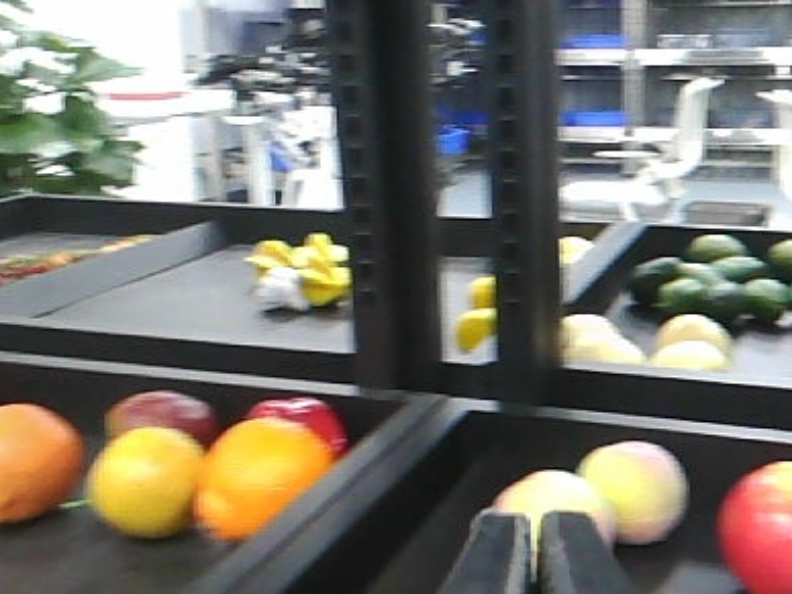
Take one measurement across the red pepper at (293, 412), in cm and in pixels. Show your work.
Physical size: about 7.4 cm
Endpoints: (264, 400), (345, 434)
Size in the image = sqrt((345 - 264)^2 + (434 - 400)^2) = 88 px
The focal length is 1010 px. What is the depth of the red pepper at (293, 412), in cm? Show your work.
Distance from the camera = focal length * physical size / size in the image = 1010 * 7.4 / 88 = 84.9 cm
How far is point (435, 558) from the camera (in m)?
0.71
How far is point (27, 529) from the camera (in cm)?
78.6
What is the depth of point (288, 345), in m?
1.01
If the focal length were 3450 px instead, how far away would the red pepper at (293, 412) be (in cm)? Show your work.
Distance from the camera = focal length * physical size / size in the image = 3450 * 7.4 / 88 = 290.1 cm
